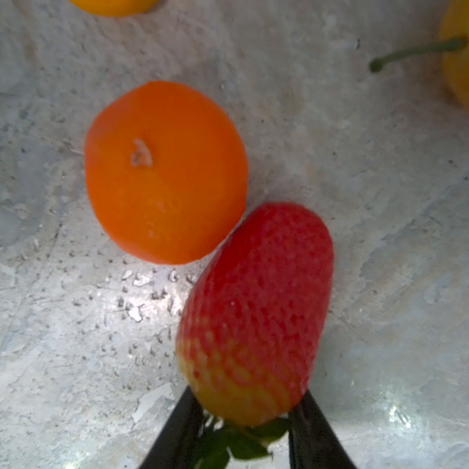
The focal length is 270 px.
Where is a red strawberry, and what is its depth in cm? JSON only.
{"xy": [240, 383], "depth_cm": 6.9}
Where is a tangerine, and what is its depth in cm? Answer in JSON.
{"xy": [165, 154], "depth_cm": 6.3}
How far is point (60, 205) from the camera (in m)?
0.094
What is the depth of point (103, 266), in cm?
9.8
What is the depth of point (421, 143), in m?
0.087
